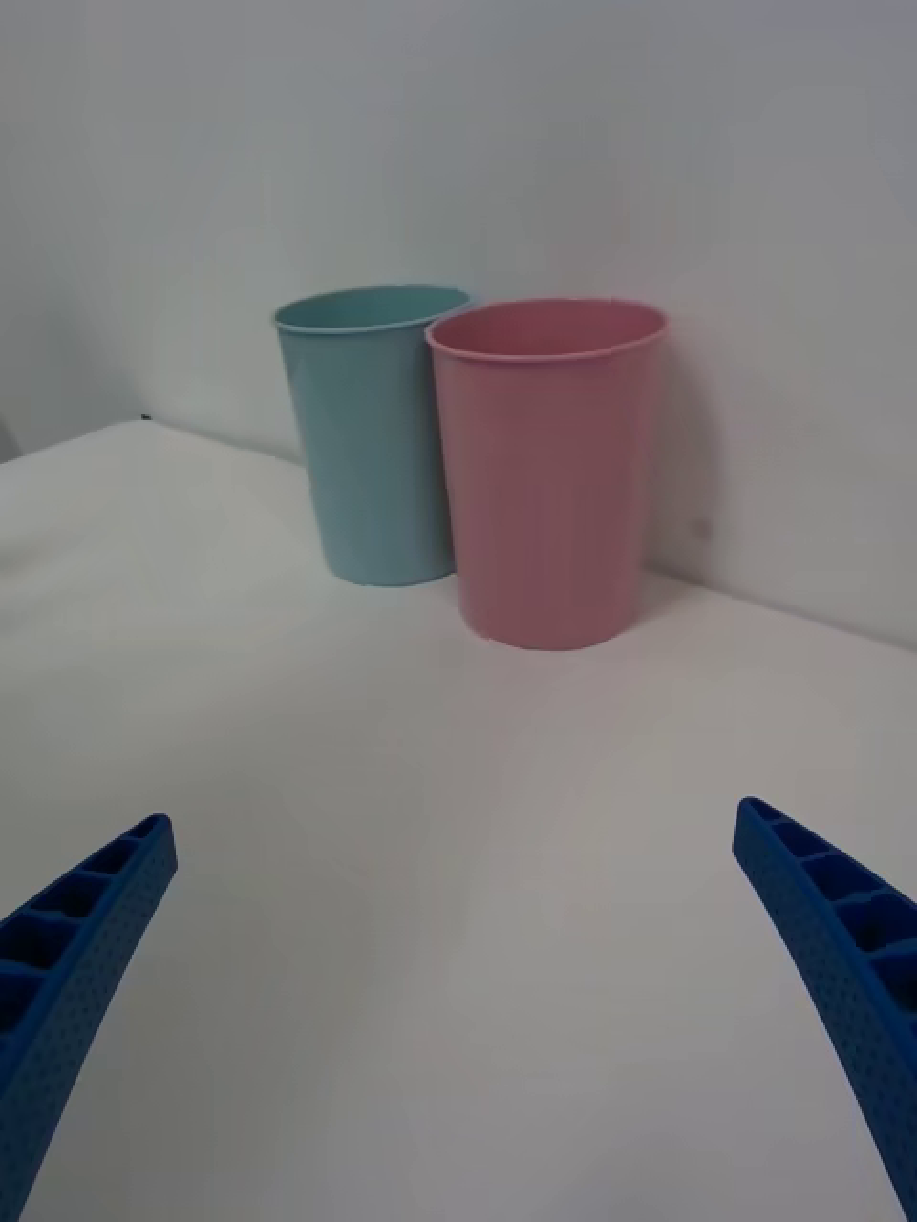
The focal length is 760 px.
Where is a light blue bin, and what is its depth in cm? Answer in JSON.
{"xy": [373, 434], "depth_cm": 57.9}
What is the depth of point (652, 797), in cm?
44.1
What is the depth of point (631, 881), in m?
0.394
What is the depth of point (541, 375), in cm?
44.7
